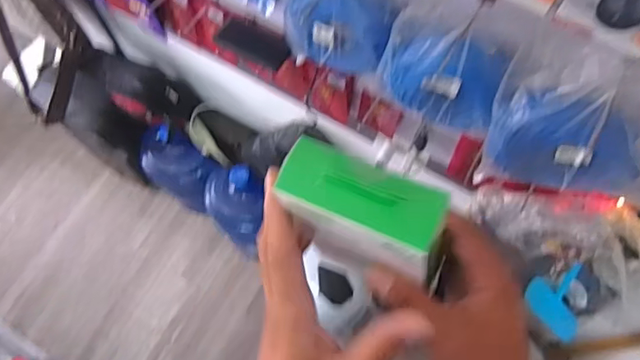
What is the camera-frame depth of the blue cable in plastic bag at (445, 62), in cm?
70.6
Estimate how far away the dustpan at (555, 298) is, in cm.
103.4
